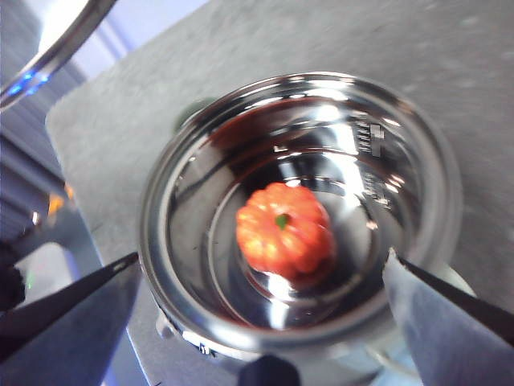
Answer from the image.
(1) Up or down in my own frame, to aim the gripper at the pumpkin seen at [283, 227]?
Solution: down
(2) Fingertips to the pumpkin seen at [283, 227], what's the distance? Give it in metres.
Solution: around 0.150 m
